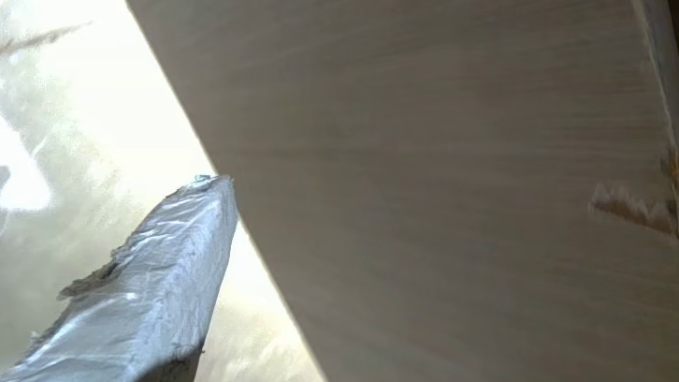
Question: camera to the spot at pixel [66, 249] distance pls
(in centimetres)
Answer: I'd say 42.3 centimetres.

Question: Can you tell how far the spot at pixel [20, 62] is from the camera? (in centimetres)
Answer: I'd estimate 40.7 centimetres.

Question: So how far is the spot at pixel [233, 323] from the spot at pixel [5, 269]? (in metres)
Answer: About 0.161 metres.

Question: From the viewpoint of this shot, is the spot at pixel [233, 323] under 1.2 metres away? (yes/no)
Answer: yes

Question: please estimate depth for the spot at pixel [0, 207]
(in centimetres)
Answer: Around 40.4 centimetres.

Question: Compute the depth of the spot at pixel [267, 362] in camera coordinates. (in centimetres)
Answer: 50.0 centimetres from the camera.

